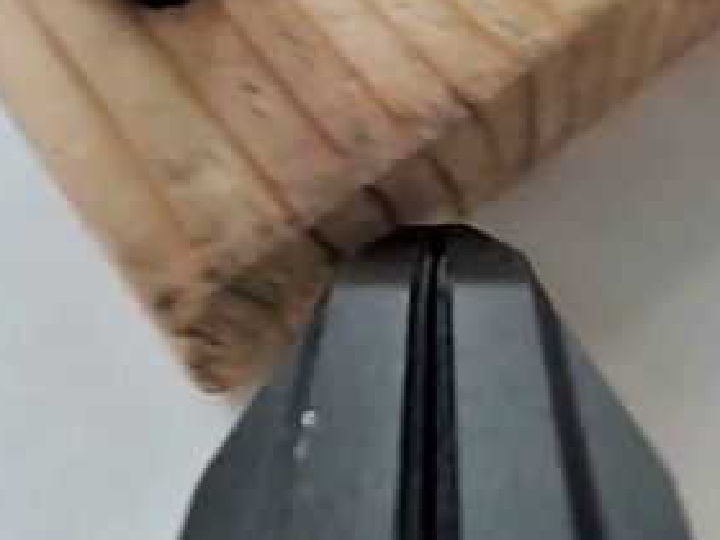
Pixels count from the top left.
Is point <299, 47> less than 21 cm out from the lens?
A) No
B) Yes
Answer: B
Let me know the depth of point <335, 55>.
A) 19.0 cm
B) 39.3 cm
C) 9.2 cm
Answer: C
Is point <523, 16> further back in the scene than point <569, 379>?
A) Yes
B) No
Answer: A
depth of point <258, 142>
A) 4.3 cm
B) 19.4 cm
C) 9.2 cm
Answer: C
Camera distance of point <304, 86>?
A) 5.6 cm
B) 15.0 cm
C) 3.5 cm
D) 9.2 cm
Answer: D
